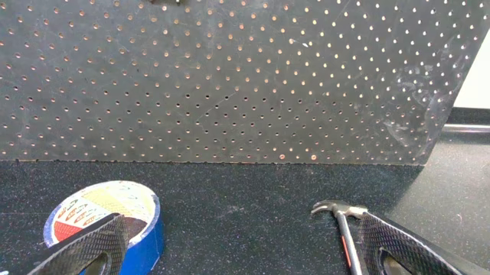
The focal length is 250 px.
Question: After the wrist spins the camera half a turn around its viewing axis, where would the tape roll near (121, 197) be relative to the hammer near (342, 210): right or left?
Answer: Right.

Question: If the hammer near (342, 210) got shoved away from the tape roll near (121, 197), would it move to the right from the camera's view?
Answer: Yes.

